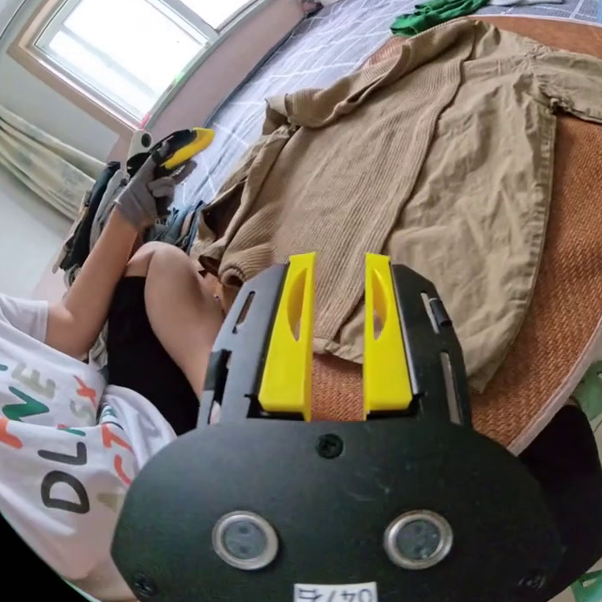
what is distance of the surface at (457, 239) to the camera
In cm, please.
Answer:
It's about 17.7 centimetres away.
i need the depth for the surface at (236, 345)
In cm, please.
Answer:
8.1 centimetres.
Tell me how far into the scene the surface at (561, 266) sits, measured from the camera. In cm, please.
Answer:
Looks like 11.3 centimetres.
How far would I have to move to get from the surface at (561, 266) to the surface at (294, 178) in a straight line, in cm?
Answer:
Roughly 39.5 centimetres in a straight line.
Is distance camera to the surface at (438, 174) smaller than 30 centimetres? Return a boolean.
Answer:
true
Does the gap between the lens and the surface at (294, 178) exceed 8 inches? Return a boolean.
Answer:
true
